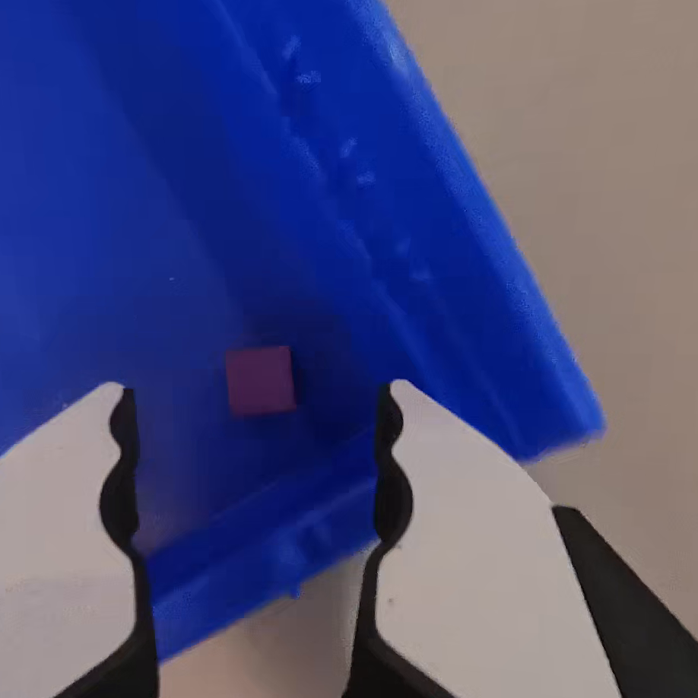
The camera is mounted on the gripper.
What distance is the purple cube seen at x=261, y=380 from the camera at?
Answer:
18.3 centimeters
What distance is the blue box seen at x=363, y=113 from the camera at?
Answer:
12.6 centimeters
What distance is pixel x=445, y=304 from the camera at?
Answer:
13.5 centimeters
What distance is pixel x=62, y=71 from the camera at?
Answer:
20.1 centimeters
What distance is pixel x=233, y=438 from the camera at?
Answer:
20.1 centimeters
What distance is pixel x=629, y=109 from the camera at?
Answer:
22.8 centimeters
